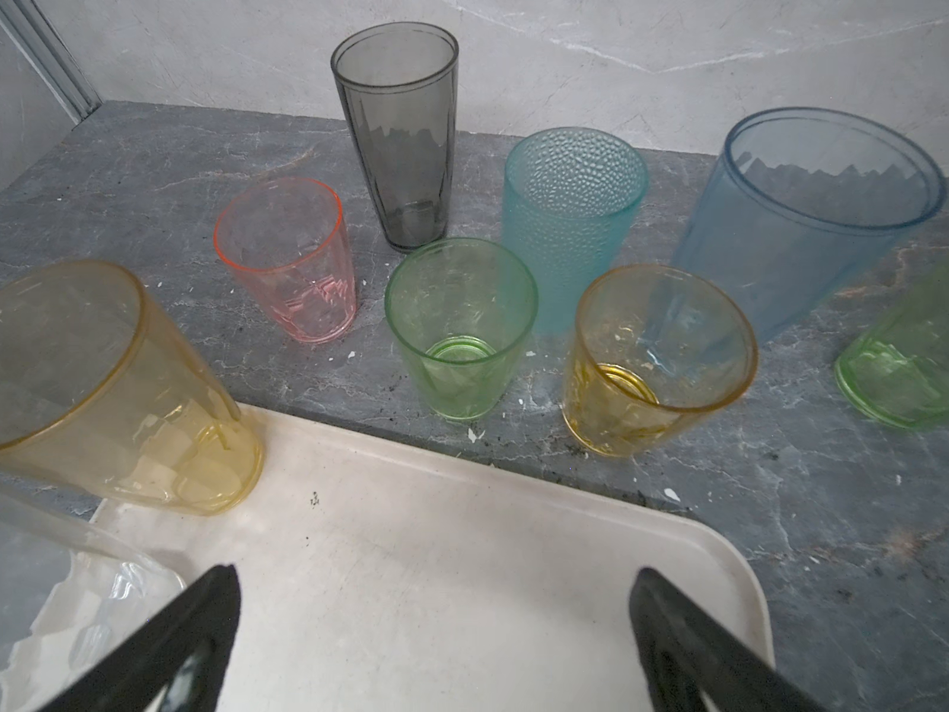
If you listed the objects in the order a Hebrew reader scans a line, which comes last, the pale blue tumbler @ (796, 213) or the short amber tumbler @ (37, 364)?
Answer:
The short amber tumbler
If the pale blue tumbler @ (796, 213) were nudged away from the picture's centre line, which way would it travel, left or right?
Answer:
Right
If the photo were mistakenly rotated 180 degrees and then flipped top-to-bottom, which side of centre would the short amber tumbler @ (37, 364) be on, right or left?
Answer:
Right
Calling sorted(objects, key=lambda o: o.y) on pixel coordinates with y pointing down, which is last, the pale blue tumbler @ (796, 213) or the short amber tumbler @ (37, 364)?
Answer:
The short amber tumbler
